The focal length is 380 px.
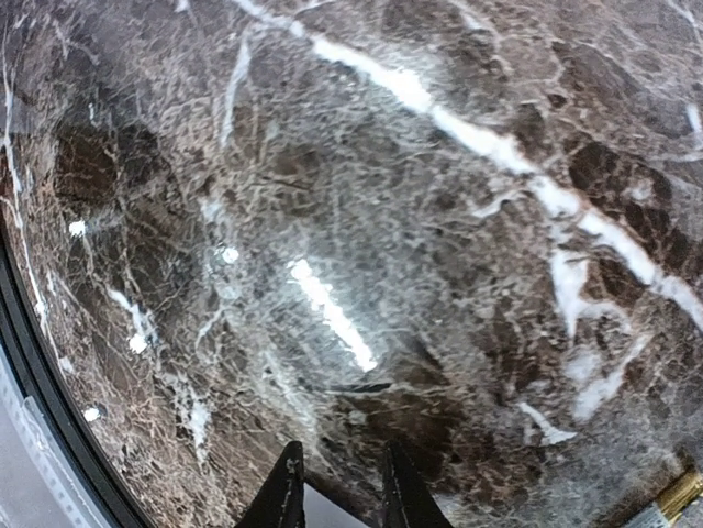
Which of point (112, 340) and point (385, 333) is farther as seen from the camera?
point (112, 340)

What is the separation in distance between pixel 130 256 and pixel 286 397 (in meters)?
0.076

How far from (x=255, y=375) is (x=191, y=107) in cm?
8.7

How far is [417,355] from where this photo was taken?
9.0cm

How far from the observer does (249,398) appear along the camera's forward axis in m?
0.110

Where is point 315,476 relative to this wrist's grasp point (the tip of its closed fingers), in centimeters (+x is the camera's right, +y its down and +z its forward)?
(-0.8, 1.4, 1.1)

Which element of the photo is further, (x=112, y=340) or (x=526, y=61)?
(x=112, y=340)

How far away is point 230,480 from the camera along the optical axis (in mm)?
118

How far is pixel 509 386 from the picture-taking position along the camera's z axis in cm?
8.3

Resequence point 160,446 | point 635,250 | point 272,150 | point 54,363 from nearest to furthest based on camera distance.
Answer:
point 635,250 → point 272,150 → point 160,446 → point 54,363

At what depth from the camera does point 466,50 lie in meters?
0.079

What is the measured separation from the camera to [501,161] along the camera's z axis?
0.260 feet

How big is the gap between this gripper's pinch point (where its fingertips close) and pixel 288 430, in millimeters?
21

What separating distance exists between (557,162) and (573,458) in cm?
7.6

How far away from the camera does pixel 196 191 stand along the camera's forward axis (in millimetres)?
109

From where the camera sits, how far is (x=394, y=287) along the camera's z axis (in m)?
0.091

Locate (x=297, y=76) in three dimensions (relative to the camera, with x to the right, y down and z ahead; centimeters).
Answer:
(-1.2, -5.2, 9.5)

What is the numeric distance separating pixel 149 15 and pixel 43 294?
0.144 meters

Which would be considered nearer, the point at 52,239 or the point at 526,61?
the point at 526,61

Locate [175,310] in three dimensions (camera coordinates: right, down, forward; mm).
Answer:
(-56, 15, 117)

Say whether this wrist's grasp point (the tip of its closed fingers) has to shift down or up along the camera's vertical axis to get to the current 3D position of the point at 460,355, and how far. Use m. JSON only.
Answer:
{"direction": "up", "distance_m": 0.030}

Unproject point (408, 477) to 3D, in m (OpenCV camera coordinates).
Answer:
(0.014, 0.046, 0.072)

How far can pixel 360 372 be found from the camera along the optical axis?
0.315 feet

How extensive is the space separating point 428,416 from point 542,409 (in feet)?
0.097

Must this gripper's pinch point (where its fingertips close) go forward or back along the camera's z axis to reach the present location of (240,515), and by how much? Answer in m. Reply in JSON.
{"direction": "forward", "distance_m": 0.025}

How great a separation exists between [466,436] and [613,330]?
0.150 feet

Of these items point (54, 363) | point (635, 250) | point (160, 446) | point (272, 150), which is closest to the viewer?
point (635, 250)
